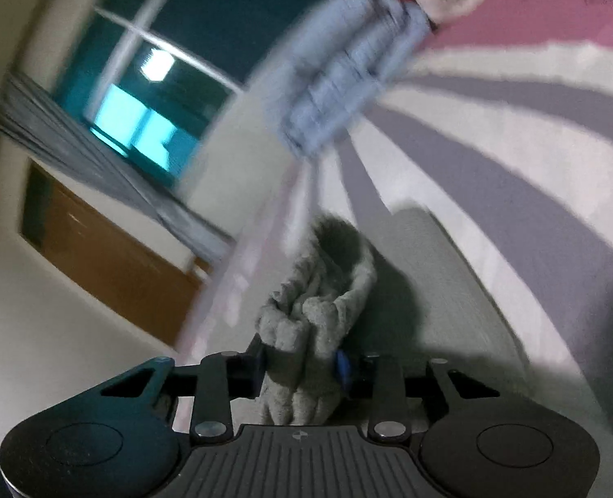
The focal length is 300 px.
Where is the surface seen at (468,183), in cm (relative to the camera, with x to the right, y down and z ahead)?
(13.1, -5.4, 21.8)

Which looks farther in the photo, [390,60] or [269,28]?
[269,28]

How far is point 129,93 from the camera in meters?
1.529

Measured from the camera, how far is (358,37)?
64.2 centimetres

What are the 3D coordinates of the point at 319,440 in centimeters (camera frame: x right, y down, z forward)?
(0.3, 3.8, 5.2)

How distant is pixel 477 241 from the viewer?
0.180m

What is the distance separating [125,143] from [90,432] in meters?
2.141

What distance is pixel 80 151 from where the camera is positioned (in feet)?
4.893

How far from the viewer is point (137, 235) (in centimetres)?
188.3

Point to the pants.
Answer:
(313, 320)

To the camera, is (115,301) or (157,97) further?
(115,301)

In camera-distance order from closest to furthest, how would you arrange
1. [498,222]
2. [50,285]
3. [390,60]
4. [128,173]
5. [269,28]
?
[498,222]
[390,60]
[269,28]
[128,173]
[50,285]

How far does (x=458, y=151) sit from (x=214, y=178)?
66.62 inches

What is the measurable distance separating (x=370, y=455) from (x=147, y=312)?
8.328 feet

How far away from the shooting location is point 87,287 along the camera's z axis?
6.838ft

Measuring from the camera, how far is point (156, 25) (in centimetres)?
132.5

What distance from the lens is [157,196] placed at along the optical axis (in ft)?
5.631

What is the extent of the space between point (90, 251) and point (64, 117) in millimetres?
1045
